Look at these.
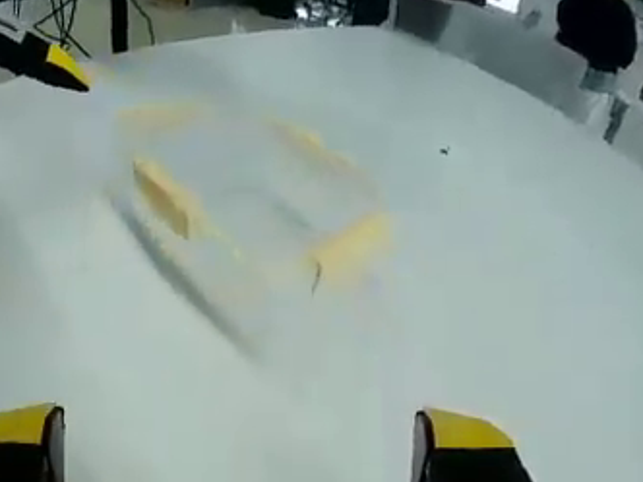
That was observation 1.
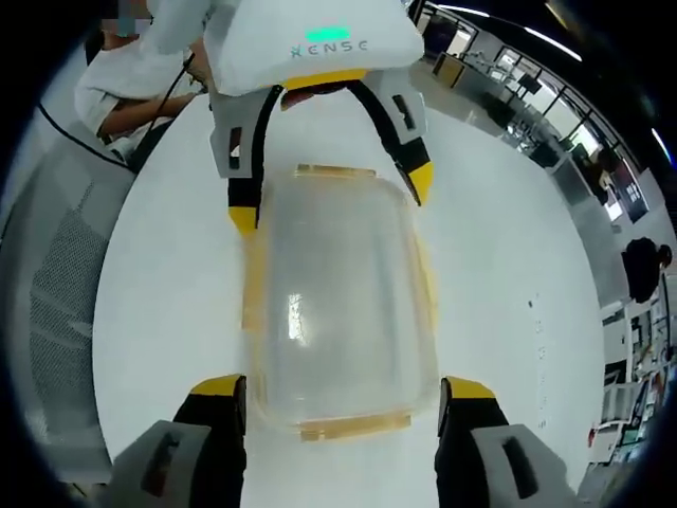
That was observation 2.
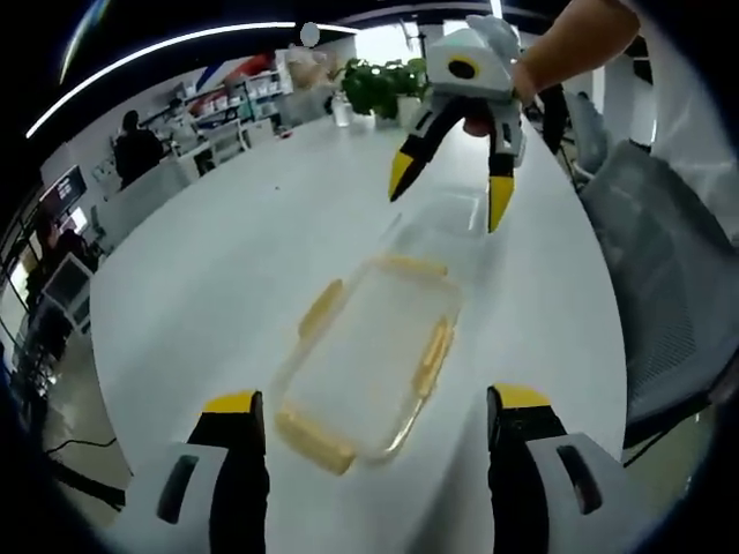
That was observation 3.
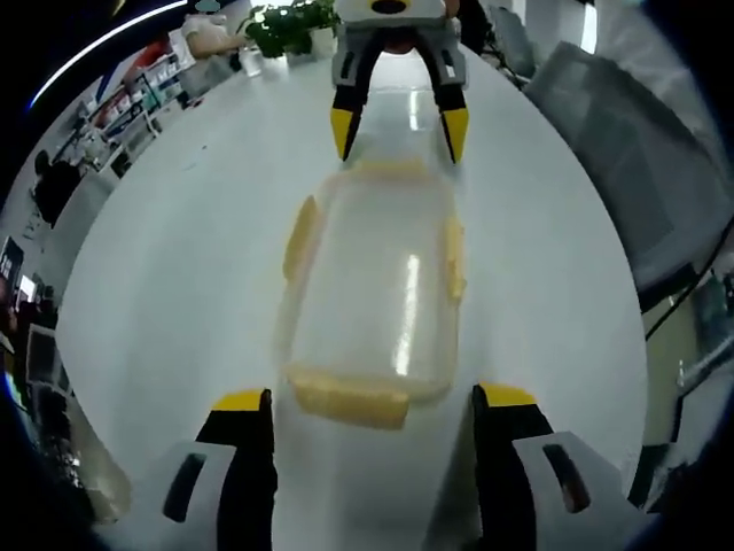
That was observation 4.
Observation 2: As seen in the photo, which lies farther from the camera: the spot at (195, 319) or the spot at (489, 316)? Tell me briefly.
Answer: It's the spot at (489, 316).
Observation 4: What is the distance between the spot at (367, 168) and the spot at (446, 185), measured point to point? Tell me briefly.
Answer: Straight line: 8 cm.
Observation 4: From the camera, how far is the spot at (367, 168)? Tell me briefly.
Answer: Looks like 21 cm.
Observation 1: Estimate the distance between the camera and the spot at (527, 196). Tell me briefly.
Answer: 45 cm.
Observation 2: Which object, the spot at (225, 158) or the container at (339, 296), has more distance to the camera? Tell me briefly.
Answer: I'd go with the container at (339, 296).
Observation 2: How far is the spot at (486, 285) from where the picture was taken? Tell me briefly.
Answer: It's about 24 cm away.
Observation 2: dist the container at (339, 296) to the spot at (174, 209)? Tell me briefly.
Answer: Looks like 22 cm.
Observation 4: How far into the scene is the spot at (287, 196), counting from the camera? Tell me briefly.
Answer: Around 21 cm.
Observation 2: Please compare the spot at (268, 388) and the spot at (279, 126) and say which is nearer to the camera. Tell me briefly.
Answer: That would be the spot at (268, 388).
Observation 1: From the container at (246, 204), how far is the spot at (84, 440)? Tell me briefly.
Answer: roughly 22 cm
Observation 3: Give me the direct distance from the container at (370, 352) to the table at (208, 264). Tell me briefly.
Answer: My estimate is 28 cm.
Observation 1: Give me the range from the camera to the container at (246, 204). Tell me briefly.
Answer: I'd estimate 32 cm.
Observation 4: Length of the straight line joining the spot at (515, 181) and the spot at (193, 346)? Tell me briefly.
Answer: Looks like 32 cm.
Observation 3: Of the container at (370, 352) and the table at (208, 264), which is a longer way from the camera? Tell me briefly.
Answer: The table is more distant.
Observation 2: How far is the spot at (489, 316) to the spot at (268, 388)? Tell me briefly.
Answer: approx 25 cm
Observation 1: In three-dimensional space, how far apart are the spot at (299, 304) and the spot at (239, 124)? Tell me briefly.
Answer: 25 cm
